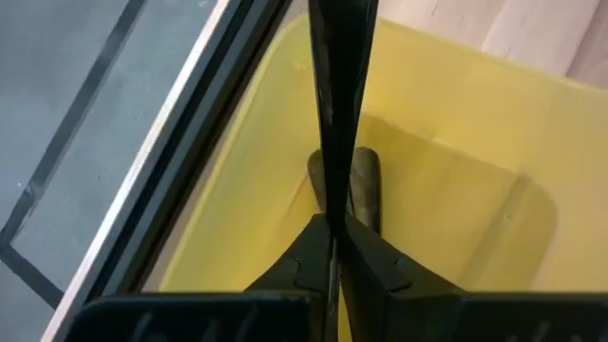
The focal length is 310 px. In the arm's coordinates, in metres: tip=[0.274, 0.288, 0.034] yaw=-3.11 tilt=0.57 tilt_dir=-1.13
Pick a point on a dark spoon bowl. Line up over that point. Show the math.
Dark spoon bowl: pixel (366, 185)
Going straight down, the gripper lands at: (348, 226)
Gap right in the image ≈ 0.010 m
Gap up in the image ≈ 0.018 m
Image right, in the arm's axes = (cos(yaw), sin(yaw)) = (cos(-3.11), sin(-3.11)) = (-1.000, -0.032)
Image up, in the arm's axes = (-sin(yaw), cos(yaw)) = (0.032, -1.000)
Move = gap right · image right + gap up · image up = 0.010 · (-1.000, -0.032) + 0.018 · (0.032, -1.000) = (-0.009, -0.018) m
New position = tip + move = (0.274, 0.288) + (-0.009, -0.018) = (0.265, 0.270) m
Length of the move = √((-0.009)² + (-0.018)²) = 0.02012 m
Lined up to begin with (within 0.02 m)? 0.02012 ≥ 0.02, so no
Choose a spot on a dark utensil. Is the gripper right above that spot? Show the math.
Dark utensil: pixel (339, 105)
Going straight down, the gripper lands at: (348, 226)
Gap right in the image ≈ 0.009 m (measured in the arm's xy plane; from this camera angle, the point appears left of the landing spot)
Gap up in the image ≈ 0.028 m
Image right, in the arm's axes = (cos(yaw), sin(yaw)) = (cos(-3.11), sin(-3.11)) = (-1.000, -0.032)
Image up, in the arm's axes = (-sin(yaw), cos(yaw)) = (0.032, -1.000)
Move = gap right · image right + gap up · image up = 0.009 · (-1.000, -0.032) + 0.028 · (0.032, -1.000) = (-0.008, -0.028) m
New position = tip + move = (0.274, 0.288) + (-0.008, -0.028) = (0.266, 0.260) m
Length of the move = √((-0.008)² + (-0.028)²) = 0.029 m
Lined up (within 0.02 m)? 0.029 ≥ 0.02, so no
